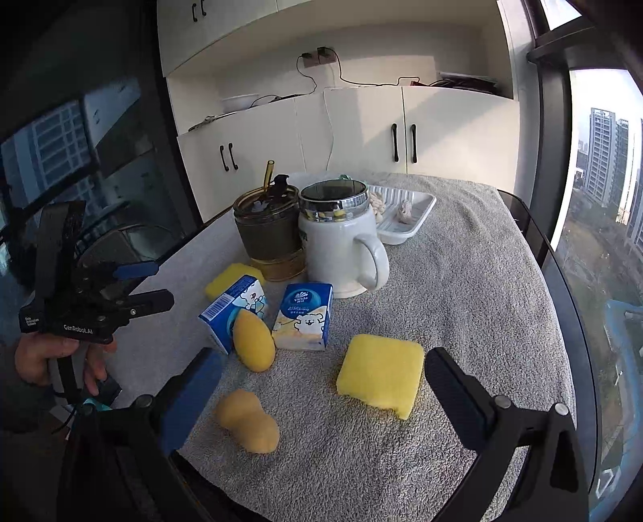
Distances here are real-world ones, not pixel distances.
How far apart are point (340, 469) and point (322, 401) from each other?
6.4 centimetres

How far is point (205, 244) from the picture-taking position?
46.5cm

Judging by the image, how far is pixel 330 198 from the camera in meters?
0.228

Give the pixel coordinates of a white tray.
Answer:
(406, 227)

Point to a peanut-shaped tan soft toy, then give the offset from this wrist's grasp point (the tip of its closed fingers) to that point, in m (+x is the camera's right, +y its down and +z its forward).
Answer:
(247, 422), offset (-0.058, 0.073, 0.030)

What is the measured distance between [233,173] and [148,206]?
3.126 ft

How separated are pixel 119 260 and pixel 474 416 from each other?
1.322 metres

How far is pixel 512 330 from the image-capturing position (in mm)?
207

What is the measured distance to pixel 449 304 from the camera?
25.4 cm

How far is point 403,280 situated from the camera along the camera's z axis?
0.984 feet

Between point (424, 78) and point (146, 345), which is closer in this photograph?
point (146, 345)

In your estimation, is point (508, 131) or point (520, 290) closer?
point (520, 290)

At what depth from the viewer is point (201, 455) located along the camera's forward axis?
155 millimetres

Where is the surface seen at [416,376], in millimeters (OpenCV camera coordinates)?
(74, 76, 172)

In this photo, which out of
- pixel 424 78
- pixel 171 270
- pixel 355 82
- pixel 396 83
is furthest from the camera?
pixel 355 82

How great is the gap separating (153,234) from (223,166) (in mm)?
906

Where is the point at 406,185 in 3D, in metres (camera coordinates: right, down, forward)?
(0.219, -0.242, 0.579)

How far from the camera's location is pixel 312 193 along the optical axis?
247 millimetres

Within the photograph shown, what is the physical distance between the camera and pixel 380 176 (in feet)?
2.161
